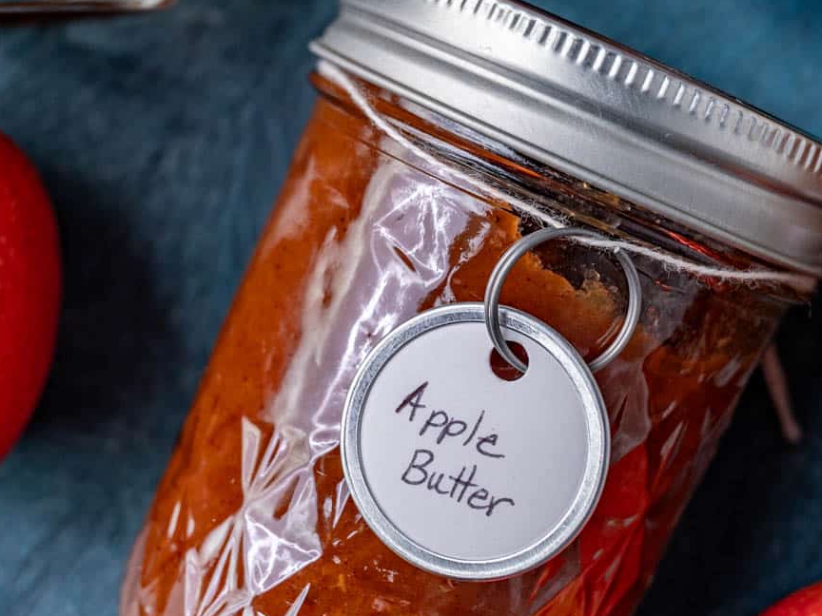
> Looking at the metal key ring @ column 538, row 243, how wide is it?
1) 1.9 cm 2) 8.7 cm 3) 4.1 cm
1
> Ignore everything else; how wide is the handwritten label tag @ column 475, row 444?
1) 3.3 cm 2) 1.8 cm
1
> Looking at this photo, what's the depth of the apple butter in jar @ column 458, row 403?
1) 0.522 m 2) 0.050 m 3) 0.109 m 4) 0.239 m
4
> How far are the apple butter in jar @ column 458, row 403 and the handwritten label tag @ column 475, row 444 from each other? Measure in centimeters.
0.5 cm.
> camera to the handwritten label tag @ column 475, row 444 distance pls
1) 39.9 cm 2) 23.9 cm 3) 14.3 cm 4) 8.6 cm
2
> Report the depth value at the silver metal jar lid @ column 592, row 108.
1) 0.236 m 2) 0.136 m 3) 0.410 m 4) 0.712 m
1
